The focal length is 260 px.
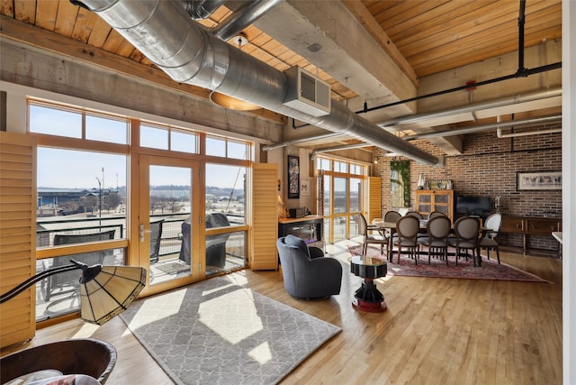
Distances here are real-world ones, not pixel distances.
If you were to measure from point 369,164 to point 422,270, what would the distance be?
4.61 metres

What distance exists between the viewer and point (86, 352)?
1.32 m

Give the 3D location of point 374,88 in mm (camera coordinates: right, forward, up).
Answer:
(940, 2824, 1120)

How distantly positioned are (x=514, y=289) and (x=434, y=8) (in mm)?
4215

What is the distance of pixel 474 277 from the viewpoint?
4.57m

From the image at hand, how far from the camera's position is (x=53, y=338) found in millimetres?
2701

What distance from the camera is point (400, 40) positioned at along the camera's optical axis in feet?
8.60

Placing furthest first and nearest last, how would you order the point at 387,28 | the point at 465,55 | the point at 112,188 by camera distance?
1. the point at 112,188
2. the point at 465,55
3. the point at 387,28

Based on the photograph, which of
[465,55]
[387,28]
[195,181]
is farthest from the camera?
[195,181]

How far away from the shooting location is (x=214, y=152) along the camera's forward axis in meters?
4.64

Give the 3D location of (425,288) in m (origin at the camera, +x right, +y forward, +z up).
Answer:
(2.14, 4.07, -1.50)

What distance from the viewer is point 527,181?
663 cm

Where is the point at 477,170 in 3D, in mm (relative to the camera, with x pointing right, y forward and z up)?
(5340, 7355, 609)

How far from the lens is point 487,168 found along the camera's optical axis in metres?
7.21

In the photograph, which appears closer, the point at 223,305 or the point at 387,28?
the point at 387,28

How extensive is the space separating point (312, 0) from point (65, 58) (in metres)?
2.91

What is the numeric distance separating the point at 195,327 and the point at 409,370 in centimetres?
216

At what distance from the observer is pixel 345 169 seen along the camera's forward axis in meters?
8.22

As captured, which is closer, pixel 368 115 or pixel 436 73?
pixel 436 73

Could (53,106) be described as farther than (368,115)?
No

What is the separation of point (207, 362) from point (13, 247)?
2188 mm

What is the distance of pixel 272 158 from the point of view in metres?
5.50

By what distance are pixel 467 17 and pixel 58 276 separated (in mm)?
5073
